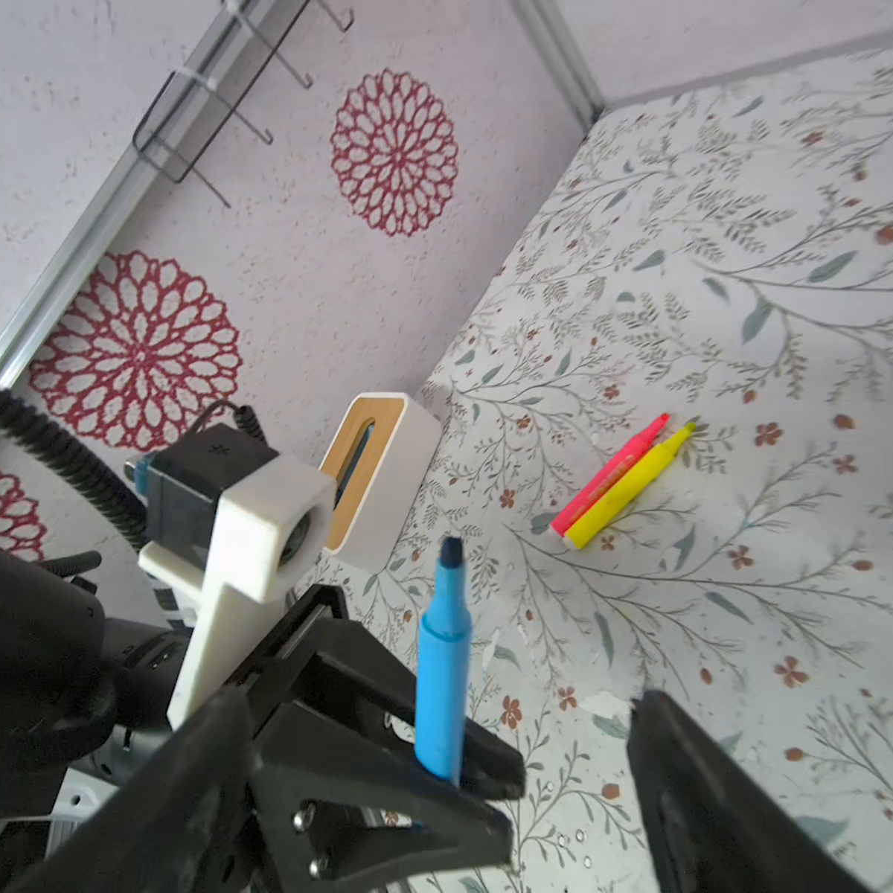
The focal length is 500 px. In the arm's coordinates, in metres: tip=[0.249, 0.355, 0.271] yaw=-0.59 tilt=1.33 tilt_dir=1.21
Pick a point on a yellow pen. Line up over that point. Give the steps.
Yellow pen: pixel (656, 460)
Going straight down, the gripper lands at: (806, 849)
Offset right in the image ≈ 0.004 m
Offset up in the image ≈ 0.206 m
Image right, in the arm's axes = (cos(yaw), sin(yaw)) = (cos(-0.59), sin(-0.59)) = (0.831, -0.556)
Image up, in the arm's axes = (-sin(yaw), cos(yaw)) = (0.556, 0.831)
Move = offset right × image right + offset up × image up = 0.004 × (0.831, -0.556) + 0.206 × (0.556, 0.831) = (0.118, 0.169) m
New position = tip + move = (0.249, 0.355) + (0.118, 0.169) = (0.367, 0.524) m
Length of the move = √(0.118² + 0.169²) = 0.206 m
Lined up before the move (within 0.02 m)? 0.206 ≥ 0.02, so no
